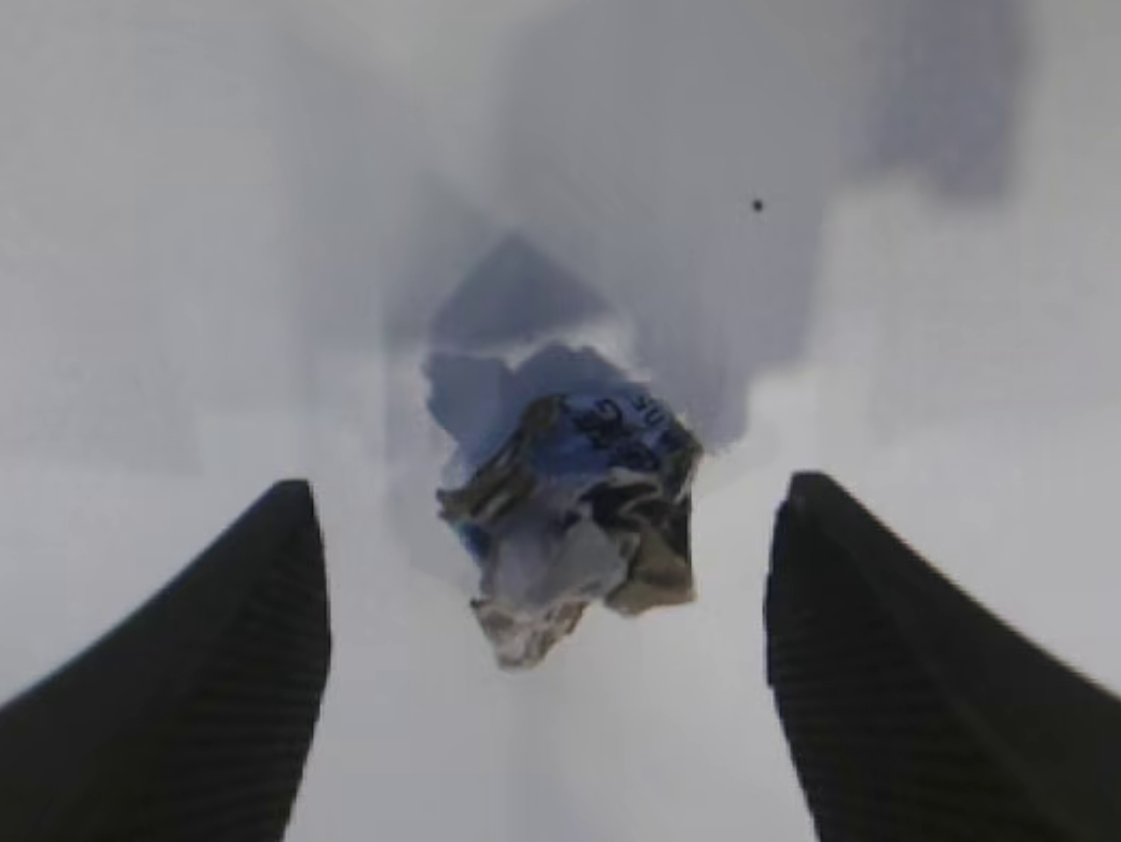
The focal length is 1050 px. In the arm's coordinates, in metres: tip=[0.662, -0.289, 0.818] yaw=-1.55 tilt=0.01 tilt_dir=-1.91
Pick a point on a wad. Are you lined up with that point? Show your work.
Wad: at (574, 520)
Going straight down, the gripper lands at: (541, 496)
Gap right in the image ≈ 0.004 m
Gap up in the image ≈ -0.001 m
Image right, in the arm's axes = (cos(yaw), sin(yaw)) = (cos(-1.55), sin(-1.55)) = (0.021, -1.000)
Image up, in the arm's axes = (-sin(yaw), cos(yaw)) = (1.000, 0.021)
Move = gap right × image right + gap up × image up = 0.004 × (0.021, -1.000) + (-0.001) × (1.000, 0.021) = (-0.001, -0.004) m
Target = tip + move = (0.662, -0.289) + (-0.001, -0.004) = (0.661, -0.293) m
Length of the move = √((-0.001)² + (-0.004)²) = 0.004 m
Lined up (within 0.02 m)? 0.004 < 0.02, so yes
